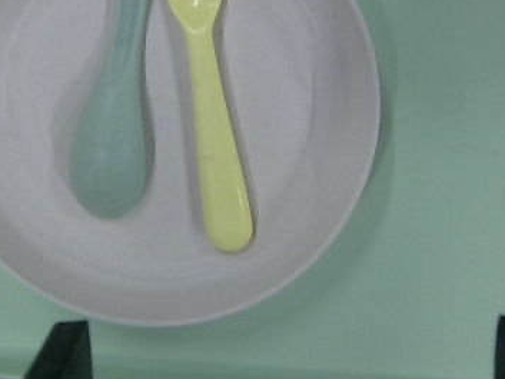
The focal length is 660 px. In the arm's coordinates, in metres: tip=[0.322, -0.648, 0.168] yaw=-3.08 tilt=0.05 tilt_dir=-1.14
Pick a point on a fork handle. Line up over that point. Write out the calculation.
Fork handle: pixel (223, 189)
Going straight down, the gripper lands at: (273, 200)
Error right in the picture ≈ -0.024 m
Error up in the picture ≈ 0.007 m
Picture right, in the arm's axes = (cos(yaw), sin(yaw)) = (cos(-3.08), sin(-3.08)) = (-0.998, -0.062)
Picture up, in the arm's axes = (-sin(yaw), cos(yaw)) = (0.062, -0.998)
Move = error right × picture right + error up × picture up = -0.024 × (-0.998, -0.062) + 0.007 × (0.062, -0.998) = (0.024, -0.005) m
New position = tip + move = (0.322, -0.648) + (0.024, -0.005) = (0.346, -0.653) m
Length of the move = √(0.024² + (-0.005)²) = 0.025 m
Lined up before moving (within 0.02 m)? 0.025 ≥ 0.02, so no
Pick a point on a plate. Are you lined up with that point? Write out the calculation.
Plate: pixel (16, 49)
Going straight down, the gripper lands at: (273, 200)
Error right in the picture ≈ -0.121 m
Error up in the picture ≈ 0.075 m
Picture right, in the arm's axes = (cos(yaw), sin(yaw)) = (cos(-3.08), sin(-3.08)) = (-0.998, -0.062)
Picture up, in the arm's axes = (-sin(yaw), cos(yaw)) = (0.062, -0.998)
Move = error right × picture right + error up × picture up = -0.121 × (-0.998, -0.062) + 0.075 × (0.062, -0.998) = (0.125, -0.067) m
New position = tip + move = (0.322, -0.648) + (0.125, -0.067) = (0.447, -0.715) m
Length of the move = √(0.125² + (-0.067)²) = 0.142 m
Lined up (within 0.02 m)? 0.142 ≥ 0.02, so no
